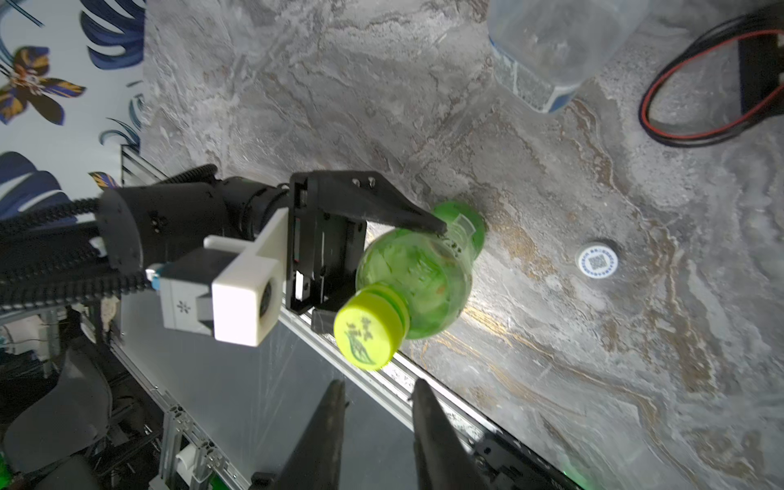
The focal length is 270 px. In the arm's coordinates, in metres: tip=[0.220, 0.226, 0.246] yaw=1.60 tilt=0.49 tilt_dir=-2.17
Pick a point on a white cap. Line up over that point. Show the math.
White cap: at (597, 257)
Going straight down, the gripper lands at: (422, 326)
Gap right in the picture ≈ 0.118 m
Gap up in the picture ≈ 0.008 m
Picture right, in the arm's axes = (cos(yaw), sin(yaw)) = (cos(1.60), sin(1.60)) = (-0.029, 1.000)
Picture up, in the arm's axes = (-sin(yaw), cos(yaw)) = (-1.000, -0.029)
Move = gap right × picture right + gap up × picture up = 0.118 × (-0.029, 1.000) + 0.008 × (-1.000, -0.029) = (-0.011, 0.118) m
New position = tip + move = (0.220, 0.226) + (-0.011, 0.118) = (0.209, 0.344) m
Distance to move = √((-0.011)² + 0.118²) = 0.119 m
Lined up before moving (within 0.02 m)? 0.119 ≥ 0.02, so no
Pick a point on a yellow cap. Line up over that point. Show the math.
Yellow cap: at (371, 320)
Going straight down, the gripper lands at: (422, 326)
Gap right in the picture ≈ -0.014 m
Gap up in the picture ≈ 0.014 m
Picture right, in the arm's axes = (cos(yaw), sin(yaw)) = (cos(1.60), sin(1.60)) = (-0.029, 1.000)
Picture up, in the arm's axes = (-sin(yaw), cos(yaw)) = (-1.000, -0.029)
Move = gap right × picture right + gap up × picture up = -0.014 × (-0.029, 1.000) + 0.014 × (-1.000, -0.029) = (-0.014, -0.014) m
New position = tip + move = (0.220, 0.226) + (-0.014, -0.014) = (0.206, 0.212) m
Distance to move = √((-0.014)² + (-0.014)²) = 0.01980 m
Lined up before moving (within 0.02 m)? 0.01980 < 0.02, so yes
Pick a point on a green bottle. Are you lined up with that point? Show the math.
Green bottle: at (409, 300)
Going straight down, the gripper lands at: (422, 326)
Gap right in the picture ≈ -0.007 m
Gap up in the picture ≈ 0.013 m
Picture right, in the arm's axes = (cos(yaw), sin(yaw)) = (cos(1.60), sin(1.60)) = (-0.029, 1.000)
Picture up, in the arm's axes = (-sin(yaw), cos(yaw)) = (-1.000, -0.029)
Move = gap right × picture right + gap up × picture up = -0.007 × (-0.029, 1.000) + 0.013 × (-1.000, -0.029) = (-0.013, -0.007) m
New position = tip + move = (0.220, 0.226) + (-0.013, -0.007) = (0.207, 0.219) m
Distance to move = √((-0.013)² + (-0.007)²) = 0.015 m
Lined up (within 0.02 m)? 0.015 < 0.02, so yes
